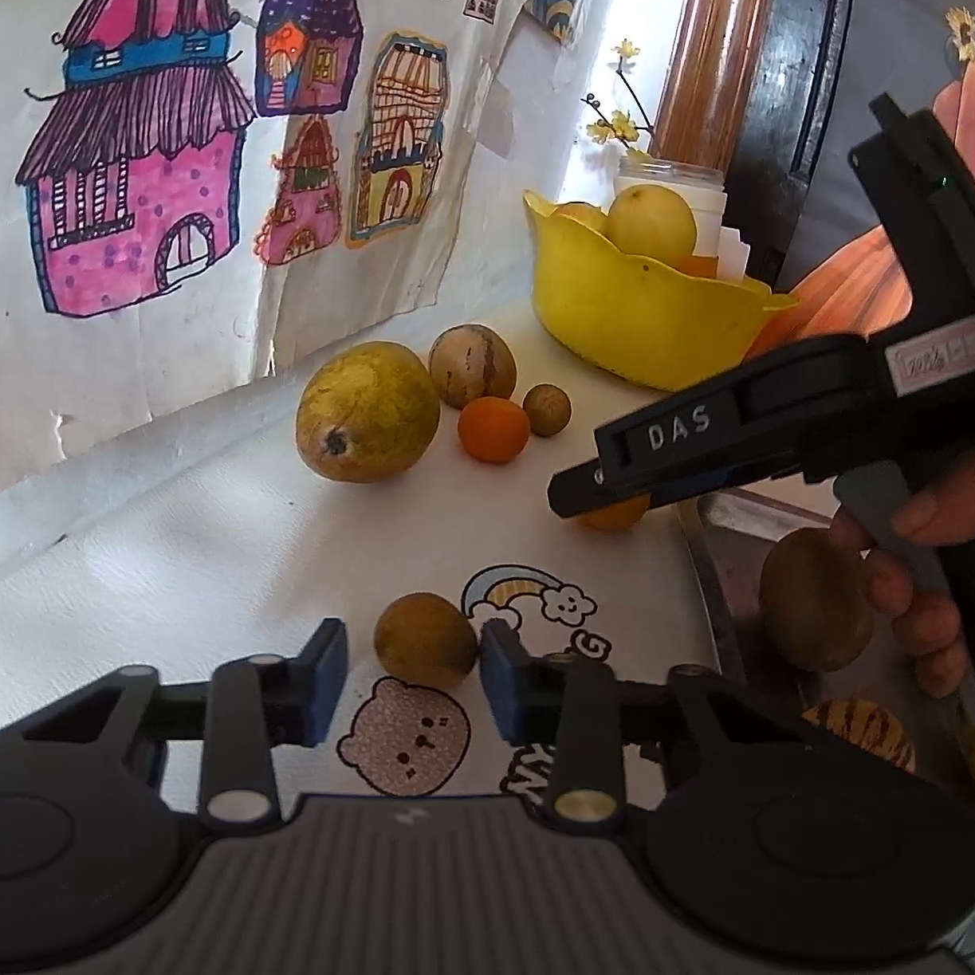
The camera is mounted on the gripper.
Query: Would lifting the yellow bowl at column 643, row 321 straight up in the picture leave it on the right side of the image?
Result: yes
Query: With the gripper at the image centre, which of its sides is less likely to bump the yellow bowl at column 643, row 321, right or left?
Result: left
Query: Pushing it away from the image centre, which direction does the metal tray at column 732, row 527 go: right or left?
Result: right
